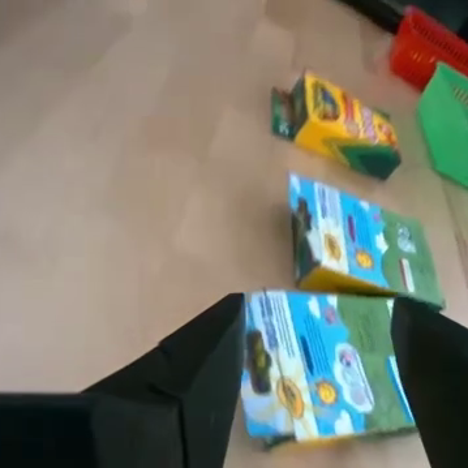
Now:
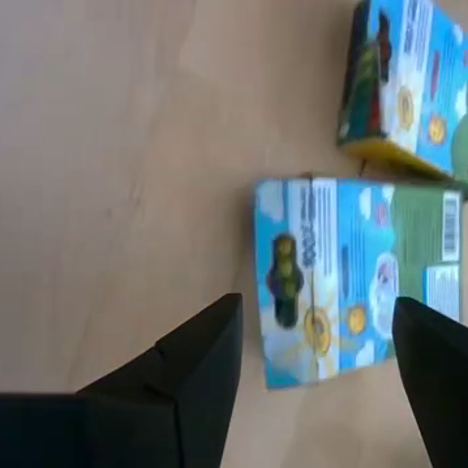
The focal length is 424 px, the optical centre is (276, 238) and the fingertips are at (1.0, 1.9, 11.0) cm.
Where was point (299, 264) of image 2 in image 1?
[266, 348]
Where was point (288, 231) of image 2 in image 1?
[255, 327]
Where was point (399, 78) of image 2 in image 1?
[322, 230]
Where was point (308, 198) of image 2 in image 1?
[265, 303]
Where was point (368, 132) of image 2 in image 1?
[309, 266]
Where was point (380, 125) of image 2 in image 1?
[312, 257]
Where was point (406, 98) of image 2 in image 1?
[331, 240]
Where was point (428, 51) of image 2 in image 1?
[341, 215]
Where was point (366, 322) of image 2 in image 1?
[337, 396]
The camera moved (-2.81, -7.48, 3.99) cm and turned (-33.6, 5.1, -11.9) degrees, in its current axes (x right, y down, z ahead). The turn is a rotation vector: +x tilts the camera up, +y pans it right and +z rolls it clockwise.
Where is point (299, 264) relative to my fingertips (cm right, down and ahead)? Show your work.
Same point in image 1: (266, 348)
Lens distortion: small
Without the rotation = (266, 348) rotated by (33.6, -5.1, 11.9) degrees = (230, 84)
Parallax in y = 84 - 264 = -180 px
Pixels from centre = 84 - 238 = -154 px
Depth = (focal length × move down - pixels from centre × move ahead) / parallax = (424 × (-7.48) - (-154) × 3.99) / (-180) = (-3171.52 - (-614.46)) / (-180) = -2557.06 / (-180) = 14.2 cm
Right of the camera = (x - centre x) × depth / focal length = (299 - 276) × 14.2 / 424 = 0.8 cm
Down from the camera = (y - centre y) × depth / focal length = (264 - 238) × 14.2 / 424 = 0.9 cm
Offset = (right, down, depth) - fingertips = (0.8, 0.9, 14.2) - (1.0, 1.9, 11.0) = (-0.2, -1.0, 3.2) cm
Between the fingers? no
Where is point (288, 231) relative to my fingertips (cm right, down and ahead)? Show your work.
Same point in image 1: (255, 327)
Lens distortion: small
Without the rotation = (255, 327) rotated by (33.6, -5.1, 11.9) degrees = (222, 59)
Parallax in y = 59 - 231 = -172 px
Pixels from centre = 59 - 238 = -179 px
Depth = (focal length × move down - pixels from centre × move ahead) / parallax = (424 × (-7.48) - (-179) × 3.99) / (-172) = (-3171.52 - (-714.21)) / (-172) = -2457.31 / (-172) = 14.3 cm
Right of the camera = (x - centre x) × depth / focal length = (288 - 276) × 14.3 / 424 = 0.4 cm
Down from the camera = (y - centre y) × depth / focal length = (231 - 238) × 14.3 / 424 = -0.2 cm
Offset = (right, down, depth) - fingertips = (0.4, -0.2, 14.3) - (1.0, 1.9, 11.0) = (-0.6, -2.1, 3.3) cm
Between the fingers? no
